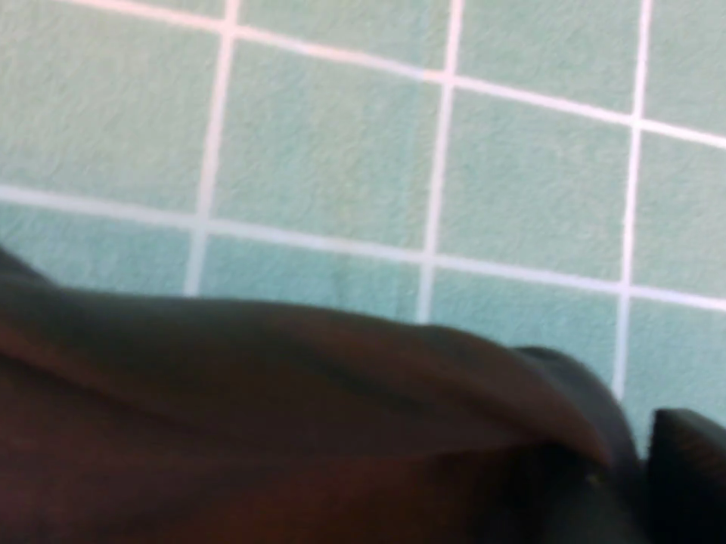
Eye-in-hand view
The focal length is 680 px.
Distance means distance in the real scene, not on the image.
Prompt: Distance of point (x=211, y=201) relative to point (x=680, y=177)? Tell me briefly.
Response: The distance is about 0.119 m.

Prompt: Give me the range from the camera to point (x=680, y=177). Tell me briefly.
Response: I'd estimate 0.178 m.

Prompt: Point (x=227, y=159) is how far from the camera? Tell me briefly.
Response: 0.149 m, roughly.

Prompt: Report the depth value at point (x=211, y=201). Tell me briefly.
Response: Roughly 0.147 m from the viewpoint.

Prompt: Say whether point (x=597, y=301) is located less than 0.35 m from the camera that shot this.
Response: Yes.

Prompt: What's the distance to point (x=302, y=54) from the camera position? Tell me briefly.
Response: I'd estimate 0.155 m.

